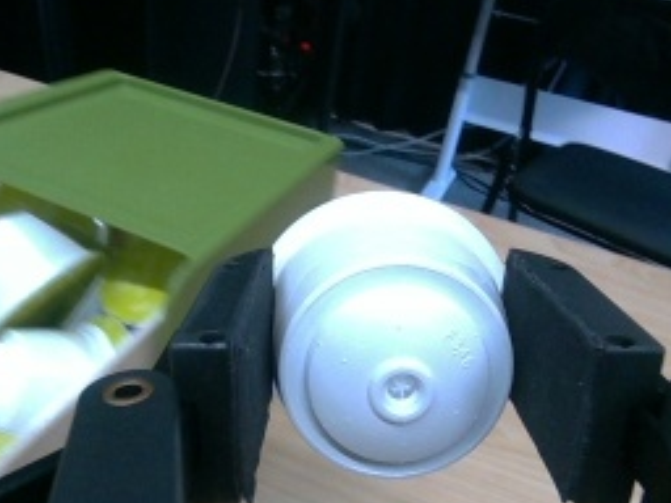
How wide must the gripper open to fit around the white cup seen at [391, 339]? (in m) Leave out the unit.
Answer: 0.035
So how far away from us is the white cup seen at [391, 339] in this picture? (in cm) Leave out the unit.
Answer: 8.4
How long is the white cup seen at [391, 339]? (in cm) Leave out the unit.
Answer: 5.1
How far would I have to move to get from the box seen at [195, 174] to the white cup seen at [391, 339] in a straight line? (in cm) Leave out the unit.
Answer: 15.9
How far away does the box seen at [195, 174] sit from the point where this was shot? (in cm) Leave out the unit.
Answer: 22.2
